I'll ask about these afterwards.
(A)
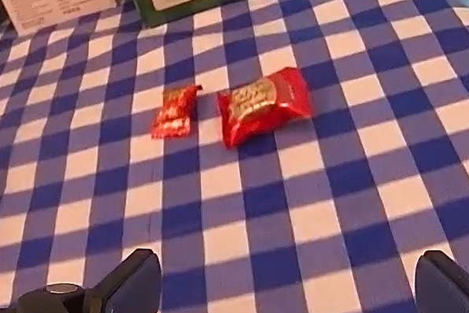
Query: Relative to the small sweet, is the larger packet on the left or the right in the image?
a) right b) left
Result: a
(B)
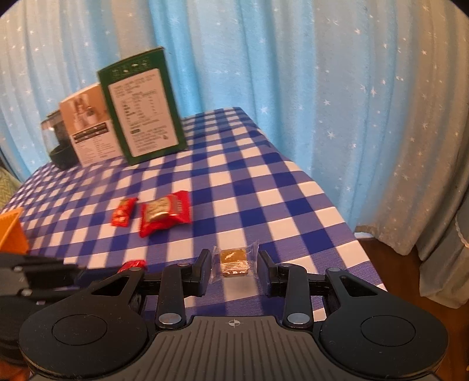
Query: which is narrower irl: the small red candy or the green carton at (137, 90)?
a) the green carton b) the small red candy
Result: b
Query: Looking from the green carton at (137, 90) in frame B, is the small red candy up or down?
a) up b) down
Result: b
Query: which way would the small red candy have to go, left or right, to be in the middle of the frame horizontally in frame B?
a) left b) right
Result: b
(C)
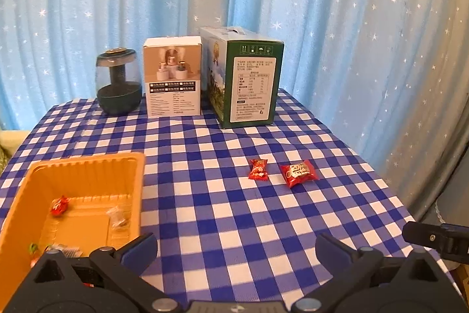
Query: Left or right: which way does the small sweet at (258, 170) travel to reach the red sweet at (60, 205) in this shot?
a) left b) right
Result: a
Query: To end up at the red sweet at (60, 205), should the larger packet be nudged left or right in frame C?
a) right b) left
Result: b
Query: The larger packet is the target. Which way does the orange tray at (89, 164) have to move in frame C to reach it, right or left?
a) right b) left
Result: a
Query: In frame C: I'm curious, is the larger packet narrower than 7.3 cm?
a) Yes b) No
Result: a
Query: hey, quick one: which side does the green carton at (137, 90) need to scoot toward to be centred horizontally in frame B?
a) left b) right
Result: b
